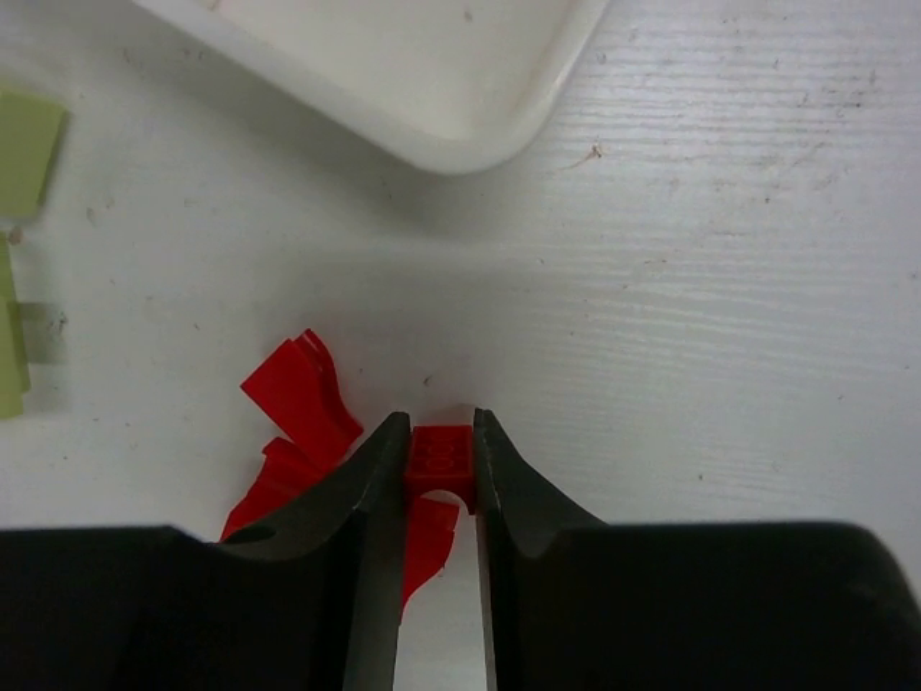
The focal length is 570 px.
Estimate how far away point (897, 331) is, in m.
0.14
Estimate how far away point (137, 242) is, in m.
0.16
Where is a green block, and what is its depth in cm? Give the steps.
Location: (30, 118)
Edge pixels: (32, 97), (32, 215)
Apparent span = 215 − 97 = 118 px
Actual span ≈ 3.1 cm
Depth = focal length × actual span / apparent span = 570 × 3.1 / 118 = 15.0 cm
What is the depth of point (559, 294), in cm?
14.8
